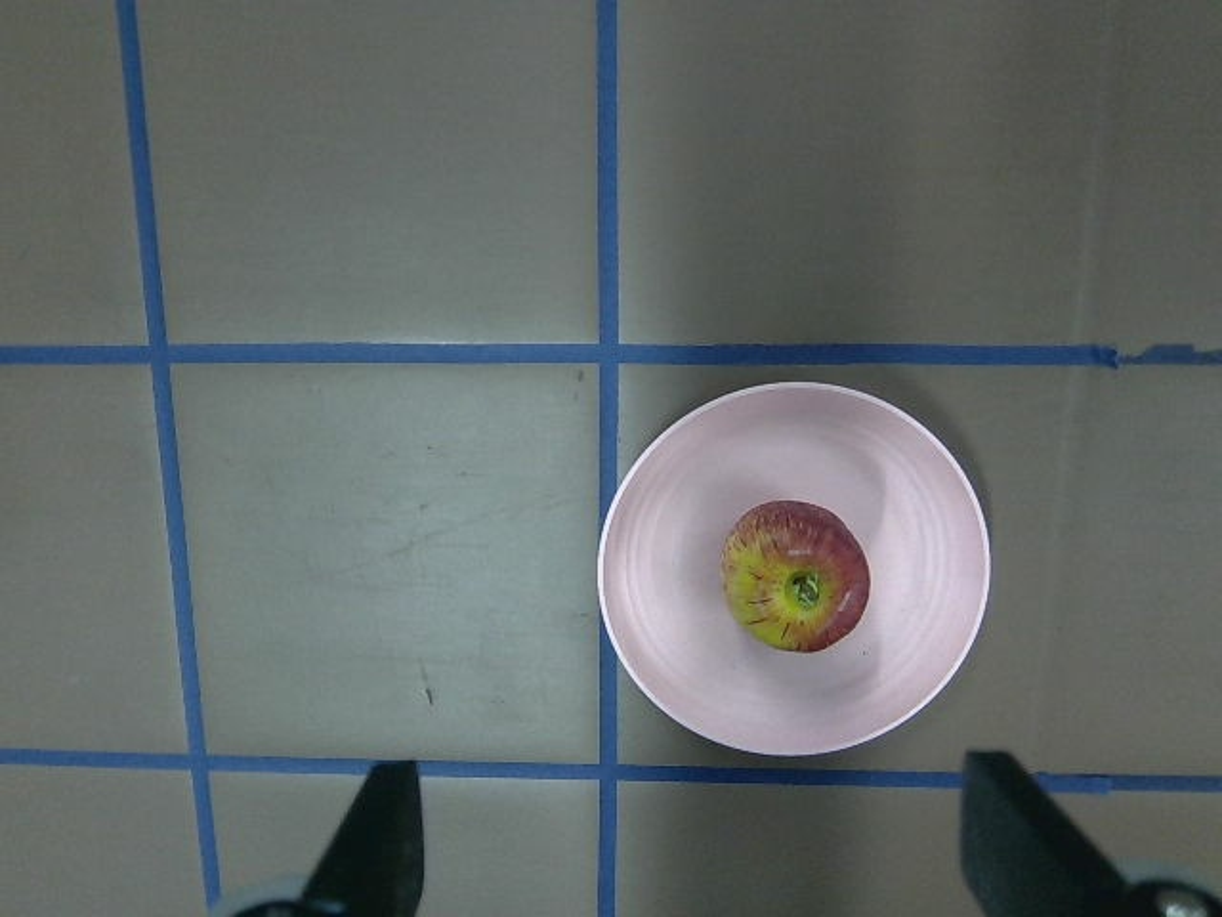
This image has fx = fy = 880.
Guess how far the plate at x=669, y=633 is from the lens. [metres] About 0.483 metres from the camera.
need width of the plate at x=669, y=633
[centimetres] I'd say 19.9 centimetres.
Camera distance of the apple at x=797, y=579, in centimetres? I'd say 40.6 centimetres.
